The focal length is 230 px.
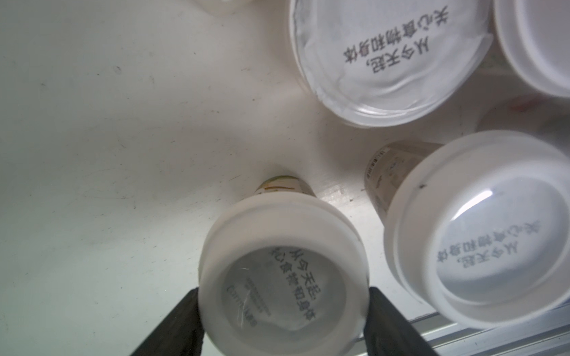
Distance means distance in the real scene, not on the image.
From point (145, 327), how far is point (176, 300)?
0.124ft

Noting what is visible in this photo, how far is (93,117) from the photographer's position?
14.0cm

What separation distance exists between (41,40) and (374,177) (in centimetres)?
20.4

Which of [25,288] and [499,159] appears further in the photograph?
[25,288]

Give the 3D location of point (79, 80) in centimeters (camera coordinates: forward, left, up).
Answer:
(13.3, 12.2, 5.4)

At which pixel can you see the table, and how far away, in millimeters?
[69, 144], 145 millimeters

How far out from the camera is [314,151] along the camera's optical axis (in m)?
0.147

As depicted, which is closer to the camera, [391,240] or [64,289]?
[391,240]

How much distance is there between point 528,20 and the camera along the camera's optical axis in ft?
0.223

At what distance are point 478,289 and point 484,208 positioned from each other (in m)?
0.034

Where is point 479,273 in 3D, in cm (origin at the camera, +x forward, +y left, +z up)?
(9.6, -8.1, -3.7)

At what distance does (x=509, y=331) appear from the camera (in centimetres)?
19.5

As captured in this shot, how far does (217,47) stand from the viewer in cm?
12.8

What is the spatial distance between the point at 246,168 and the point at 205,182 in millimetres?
29

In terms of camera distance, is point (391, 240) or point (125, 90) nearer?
point (391, 240)

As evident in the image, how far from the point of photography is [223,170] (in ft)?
0.494

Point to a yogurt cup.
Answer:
(274, 236)

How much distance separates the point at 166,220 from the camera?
0.161 metres

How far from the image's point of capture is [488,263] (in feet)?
0.312
